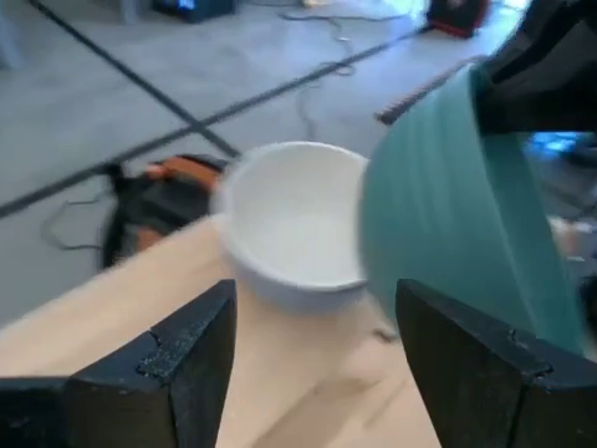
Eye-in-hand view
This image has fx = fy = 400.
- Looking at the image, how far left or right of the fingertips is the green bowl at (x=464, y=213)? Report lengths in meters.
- Close to 0.055 m right.
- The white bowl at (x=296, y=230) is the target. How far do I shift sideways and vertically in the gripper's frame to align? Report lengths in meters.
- Move 0.004 m right and 0.076 m down.
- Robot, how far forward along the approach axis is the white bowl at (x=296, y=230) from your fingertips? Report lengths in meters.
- The white bowl at (x=296, y=230) is 0.258 m ahead.
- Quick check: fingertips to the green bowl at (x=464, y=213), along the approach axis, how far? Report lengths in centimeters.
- I'd say 4.0 cm.
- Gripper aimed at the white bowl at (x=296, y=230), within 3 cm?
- No
